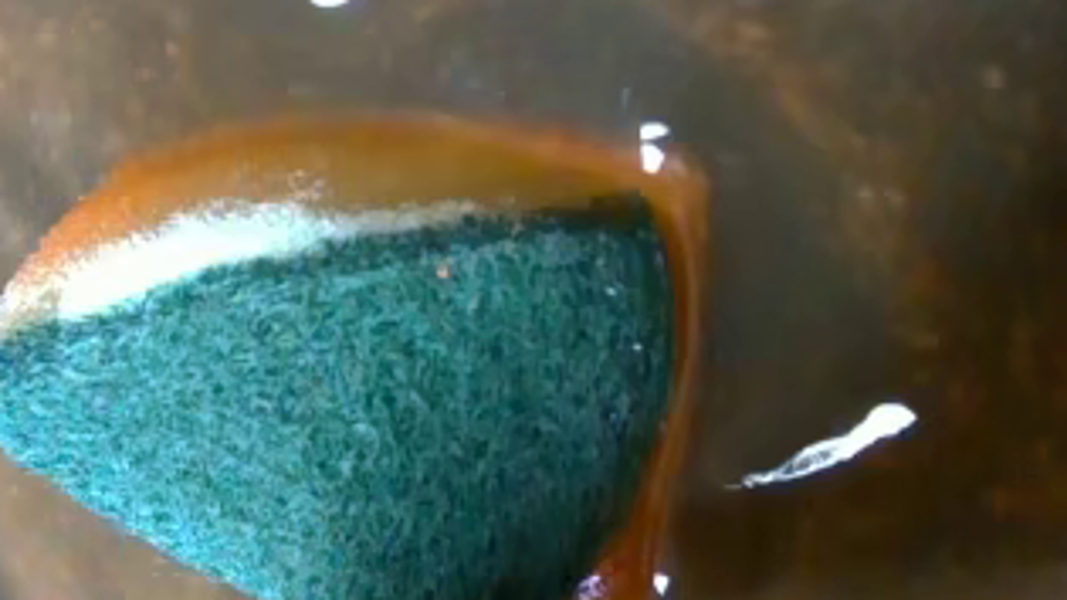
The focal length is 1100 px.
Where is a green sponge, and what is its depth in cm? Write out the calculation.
Pixel: (357, 415)
Edges: (246, 587), (636, 196)
Span in pixels = sqrt((636 - 246)**2 + (587 - 196)**2) = 552 px
True span ~ 4.1 cm
Depth = focal length * true span / span in pixels = 1100 * 4.1 / 552 = 8.2 cm
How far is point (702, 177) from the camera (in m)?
0.08
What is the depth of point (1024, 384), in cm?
7.4
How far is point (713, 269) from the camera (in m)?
0.08
